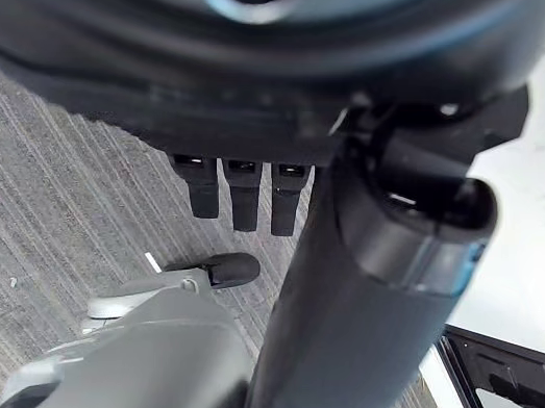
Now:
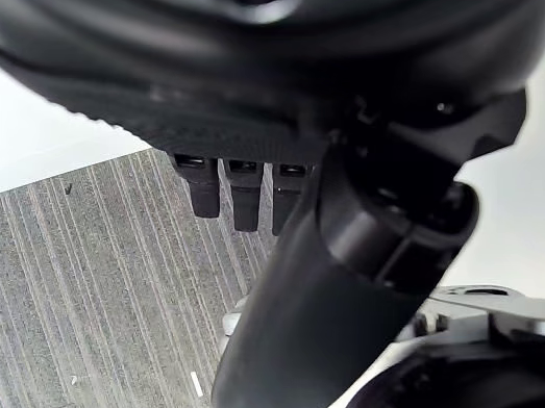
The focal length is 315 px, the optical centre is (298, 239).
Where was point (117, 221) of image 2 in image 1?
[15, 103]
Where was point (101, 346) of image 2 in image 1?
[35, 242]
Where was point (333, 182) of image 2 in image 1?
on the gripper
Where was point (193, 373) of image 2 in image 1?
[147, 253]
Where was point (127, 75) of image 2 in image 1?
on the gripper
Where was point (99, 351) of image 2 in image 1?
[34, 248]
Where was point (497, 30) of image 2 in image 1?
on the gripper
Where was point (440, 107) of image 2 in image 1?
on the gripper
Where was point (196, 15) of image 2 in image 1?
on the gripper
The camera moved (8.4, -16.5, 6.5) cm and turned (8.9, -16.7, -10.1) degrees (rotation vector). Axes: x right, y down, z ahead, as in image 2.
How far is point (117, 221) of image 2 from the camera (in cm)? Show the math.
Same point in image 1: (15, 103)
Lens distortion: small
With the camera's turn undone = (15, 103) rotated by (-8.9, 16.7, 10.1) degrees = (176, 145)
Shift in y = 145 − 221 = -76 px
Pixels from centre = 145 − 239 = -94 px
Depth = (focal length × move down − pixels from centre × move ahead) / shift = (315 × (-16.5) − (-94) × 6.5) / (-76) = (-5197.5 − (-611)) / (-76) = -4586.5 / (-76) = 60.3 cm
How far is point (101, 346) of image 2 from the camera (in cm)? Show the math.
Same point in image 1: (35, 242)
Lens distortion: small
With the camera's turn undone = (35, 242) rotated by (-8.9, 16.7, 10.1) degrees = (161, 255)
Shift in y = 255 − 346 = -91 px
Pixels from centre = 255 − 239 = 16 px
Depth = (focal length × move down − pixels from centre × move ahead) / shift = (315 × (-16.5) − 16 × 6.5) / (-91) = (-5197.5 − 104) / (-91) = -5301.5 / (-91) = 58.3 cm
